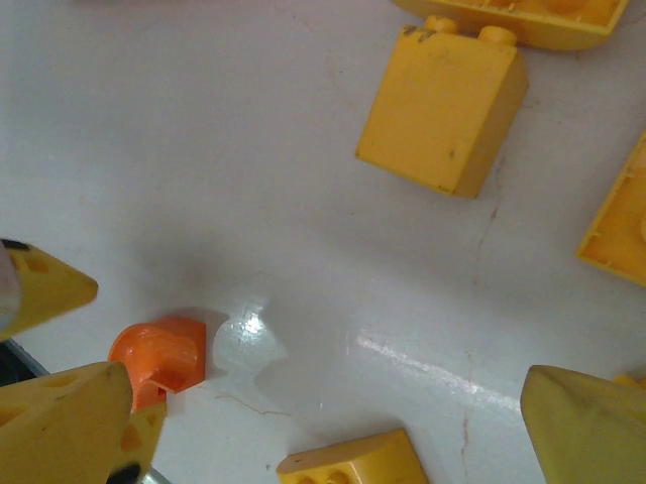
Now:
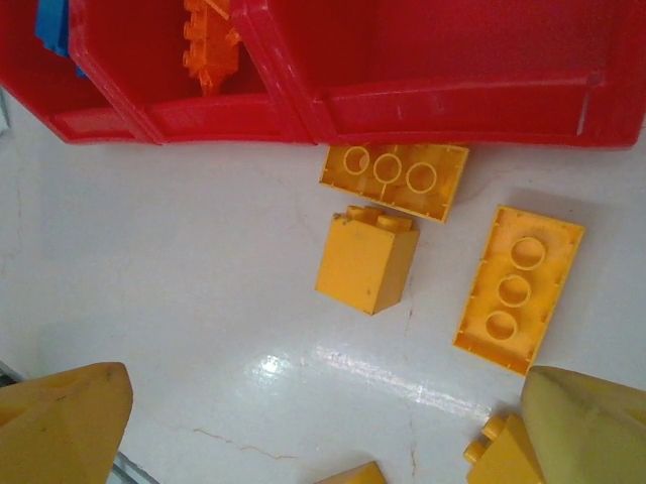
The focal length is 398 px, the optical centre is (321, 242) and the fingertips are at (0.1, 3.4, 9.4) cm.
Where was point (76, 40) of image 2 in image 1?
out of view
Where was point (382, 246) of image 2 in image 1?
[487, 73]
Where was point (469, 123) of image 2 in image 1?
out of view
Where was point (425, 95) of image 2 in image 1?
out of view
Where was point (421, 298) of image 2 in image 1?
[513, 193]
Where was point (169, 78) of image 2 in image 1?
out of view
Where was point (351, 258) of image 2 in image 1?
[427, 98]
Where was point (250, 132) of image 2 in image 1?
out of view
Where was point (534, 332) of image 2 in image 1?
out of view
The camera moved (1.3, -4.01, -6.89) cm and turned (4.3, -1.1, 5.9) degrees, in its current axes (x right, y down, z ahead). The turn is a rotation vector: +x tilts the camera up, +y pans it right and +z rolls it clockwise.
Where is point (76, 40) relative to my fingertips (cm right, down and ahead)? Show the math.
Same point in image 1: out of view, so can't triangulate
Depth ≈ 20.1 cm
Right of the camera ≈ -12.5 cm
Down from the camera ≈ -10.3 cm
From the fingertips = (right, down, depth) - fingertips = (-12.5, -10.3, 20.1) - (0.1, 3.4, 9.4) = (-12.6, -13.7, 10.7) cm
Is that point where the fingertips would close? no
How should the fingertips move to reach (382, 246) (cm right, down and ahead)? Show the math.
Same point in image 1: (487, 73)
Lens distortion: small
Without the rotation = (487, 73) rotated by (-4.3, 1.1, -5.9) degrees = (475, 90)
Shift in y = 90 - 246 = -156 px
Pixels from centre = 90 - 242 = -152 px
Depth = (focal length * move down - pixels from centre * move ahead) / shift = (398 * (-4.01) - (-152) * (-6.89)) / (-156) = (-1595.98 - 1047.28) / (-156) = -2643.26 / (-156) = 16.9 cm
Right of the camera = (x - centre x) * depth / focal length = (382 - 321) * 16.9 / 398 = 2.6 cm
Down from the camera = (y - centre y) * depth / focal length = (246 - 242) * 16.9 / 398 = 0.2 cm
From the fingertips = (right, down, depth) - fingertips = (2.6, 0.2, 16.9) - (0.1, 3.4, 9.4) = (2.5, -3.2, 7.5) cm
Is that point where the fingertips would close? no
